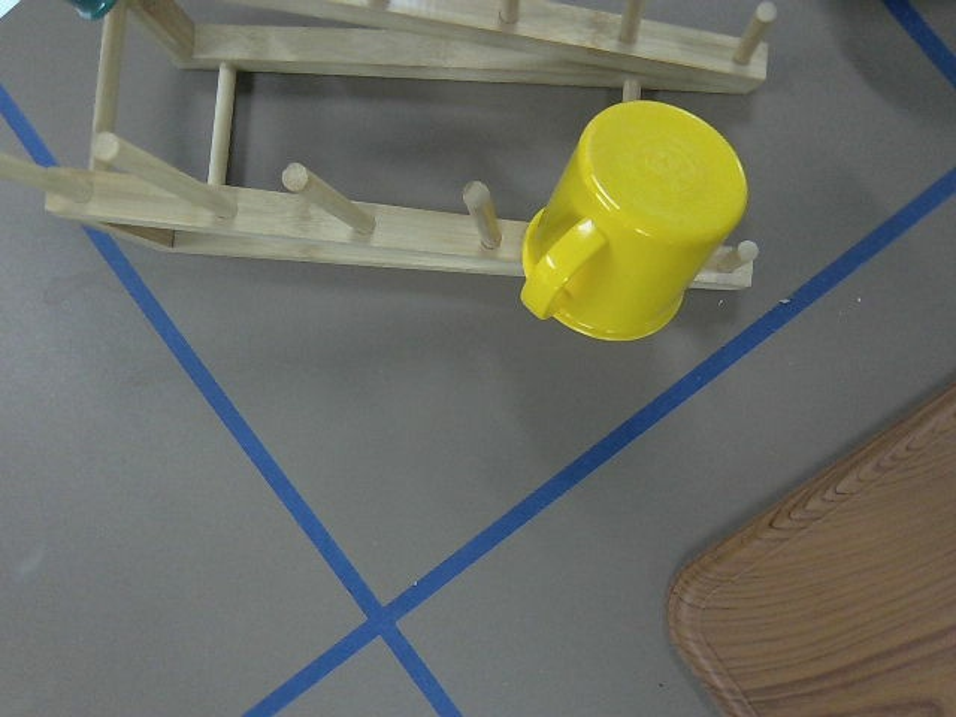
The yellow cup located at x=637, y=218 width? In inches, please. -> 2.5 inches
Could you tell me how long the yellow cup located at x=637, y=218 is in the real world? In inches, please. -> 3.7 inches
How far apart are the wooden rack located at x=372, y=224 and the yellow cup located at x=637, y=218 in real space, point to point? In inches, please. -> 4.6 inches
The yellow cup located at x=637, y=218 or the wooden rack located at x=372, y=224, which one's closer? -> the yellow cup
